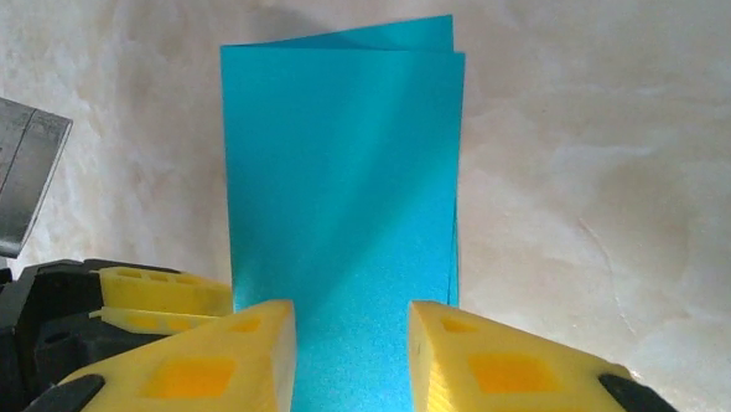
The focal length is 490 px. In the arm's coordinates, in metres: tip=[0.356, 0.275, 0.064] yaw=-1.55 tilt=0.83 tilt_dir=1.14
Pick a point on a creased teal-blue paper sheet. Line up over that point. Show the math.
Creased teal-blue paper sheet: pixel (342, 119)
Going straight down, the gripper lands at: (490, 254)
Gap right in the image ≈ -0.050 m
Gap up in the image ≈ 0.034 m
Image right, in the arm's axes = (cos(yaw), sin(yaw)) = (cos(-1.55), sin(-1.55)) = (0.021, -1.000)
Image up, in the arm's axes = (-sin(yaw), cos(yaw)) = (1.000, 0.021)
Move = gap right × image right + gap up × image up = -0.050 × (0.021, -1.000) + 0.034 × (1.000, 0.021) = (0.033, 0.051) m
New position = tip + move = (0.356, 0.275) + (0.033, 0.051) = (0.389, 0.326) m
Length of the move = √(0.033² + 0.051²) = 0.061 m
Already lined up (within 0.02 m)? 0.061 ≥ 0.02, so no
